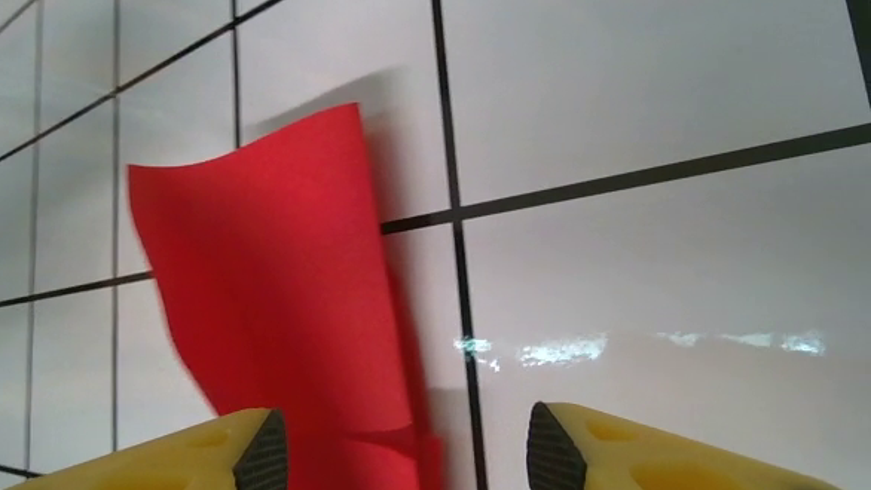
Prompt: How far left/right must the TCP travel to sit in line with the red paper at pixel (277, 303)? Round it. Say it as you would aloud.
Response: four centimetres left

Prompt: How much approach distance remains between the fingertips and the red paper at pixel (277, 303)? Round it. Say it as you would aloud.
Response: ten centimetres

